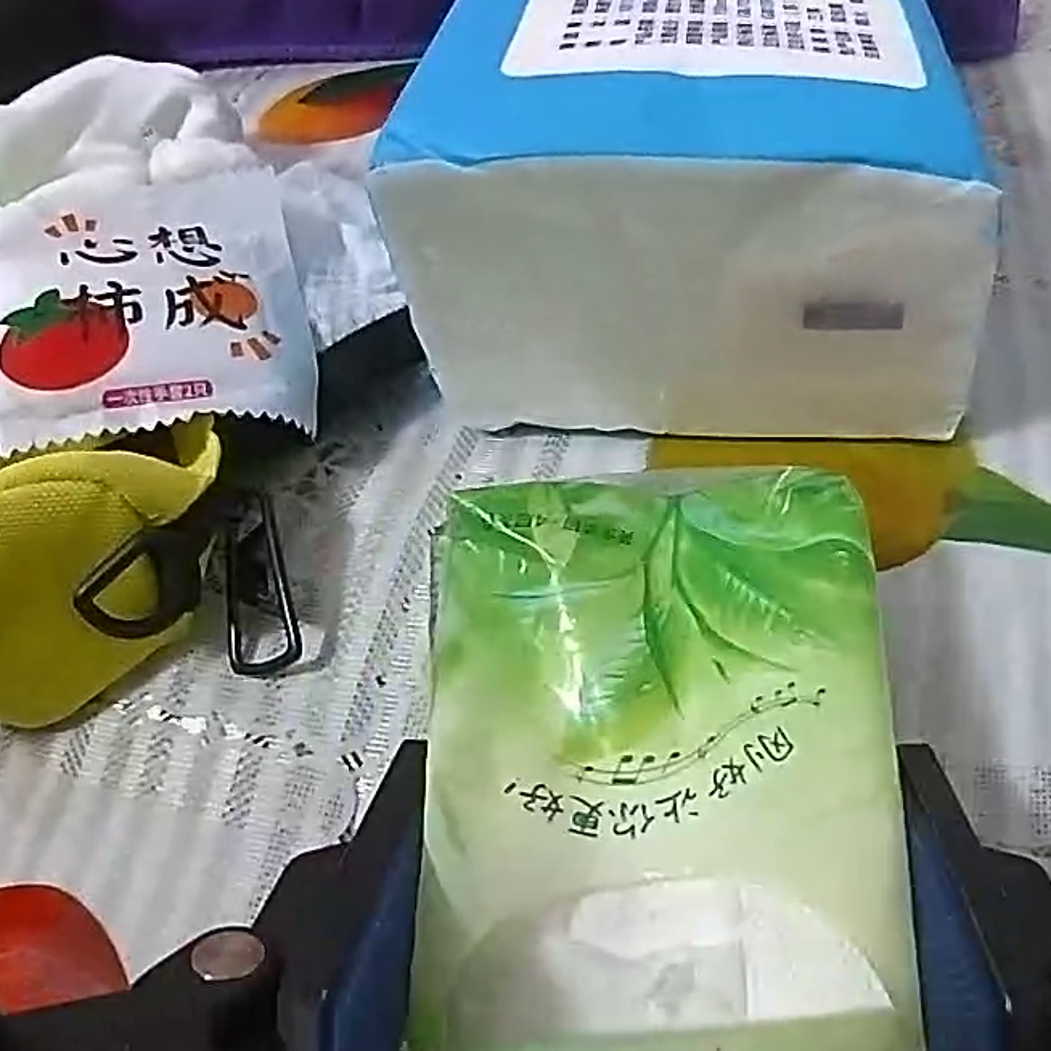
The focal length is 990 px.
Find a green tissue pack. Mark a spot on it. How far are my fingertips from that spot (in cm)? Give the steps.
Where the fingertips would meet: at (675, 786), depth ≈ 12.9 cm
Green tissue pack: at (659, 911), depth ≈ 9.3 cm
Ahead = object depth − fingertip depth = 9.3 − 12.9 = -3.6 cm
Right of the fingertips ≈ -0.2 cm
Down from the fingertips ≈ 0.3 cm
Total distance = √(ahead² + right² + down²) = √((-3.6)² + (-0.2)² + 0.3²) = 3.6 cm
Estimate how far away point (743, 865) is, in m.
0.10
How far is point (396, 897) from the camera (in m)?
0.09
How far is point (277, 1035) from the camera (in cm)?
6.9
